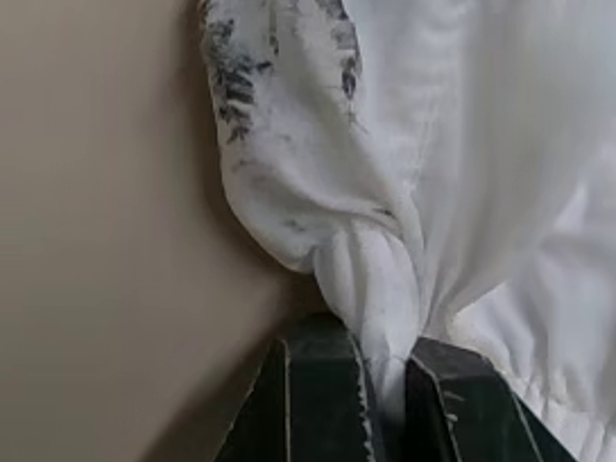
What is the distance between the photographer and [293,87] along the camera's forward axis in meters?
0.084

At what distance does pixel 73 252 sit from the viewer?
0.089 metres

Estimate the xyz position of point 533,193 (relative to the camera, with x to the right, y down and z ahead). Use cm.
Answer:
(2.3, -0.4, 9.4)

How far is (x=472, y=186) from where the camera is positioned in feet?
0.307

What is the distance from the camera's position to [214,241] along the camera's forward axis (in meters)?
0.098

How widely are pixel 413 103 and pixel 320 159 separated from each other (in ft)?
0.037

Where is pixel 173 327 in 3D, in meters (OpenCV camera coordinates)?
(-0.014, 0.010, 0.096)

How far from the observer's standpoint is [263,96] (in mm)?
84

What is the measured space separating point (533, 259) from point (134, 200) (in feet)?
0.145

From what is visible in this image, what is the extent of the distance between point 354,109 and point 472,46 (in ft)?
0.051

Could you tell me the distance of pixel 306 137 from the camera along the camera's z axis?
8.4 cm

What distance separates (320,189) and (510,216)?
22mm

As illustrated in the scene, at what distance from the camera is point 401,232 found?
0.088m

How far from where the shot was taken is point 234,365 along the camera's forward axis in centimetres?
10.0

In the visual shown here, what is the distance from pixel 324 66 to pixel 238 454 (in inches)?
1.43

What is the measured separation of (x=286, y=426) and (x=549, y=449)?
21mm

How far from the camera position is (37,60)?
8.7cm

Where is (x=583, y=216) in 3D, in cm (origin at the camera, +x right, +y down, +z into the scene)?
(3.1, -0.2, 10.2)
